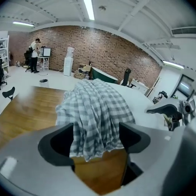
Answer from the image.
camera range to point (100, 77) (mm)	2375
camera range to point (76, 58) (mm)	2405
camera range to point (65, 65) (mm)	2182
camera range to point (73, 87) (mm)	1910
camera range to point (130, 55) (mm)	2369
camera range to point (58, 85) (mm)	1671
